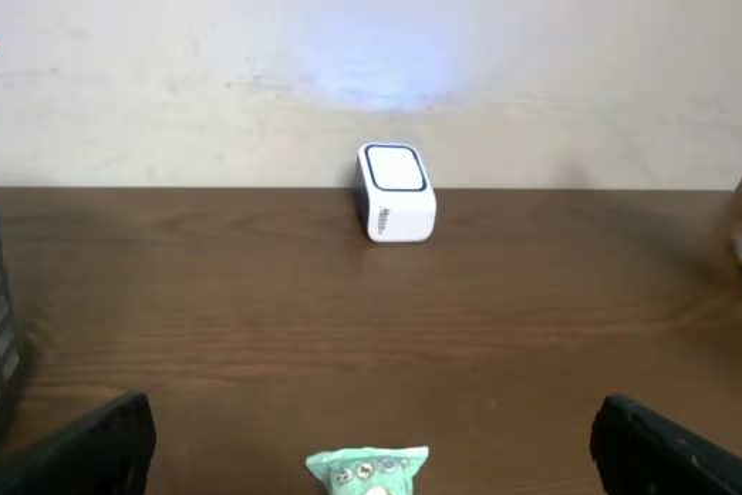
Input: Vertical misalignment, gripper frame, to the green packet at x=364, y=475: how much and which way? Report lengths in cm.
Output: In the tool frame, the up-or-down offset from the tool line to the green packet at x=364, y=475 is 19 centimetres down.
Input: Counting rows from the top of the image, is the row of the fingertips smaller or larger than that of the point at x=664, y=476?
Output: The row number is smaller for the fingertips.
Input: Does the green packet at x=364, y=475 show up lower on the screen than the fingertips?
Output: Yes.
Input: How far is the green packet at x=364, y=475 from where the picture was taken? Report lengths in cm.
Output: Along the camera's viewing axis, the green packet at x=364, y=475 is 31 centimetres out.
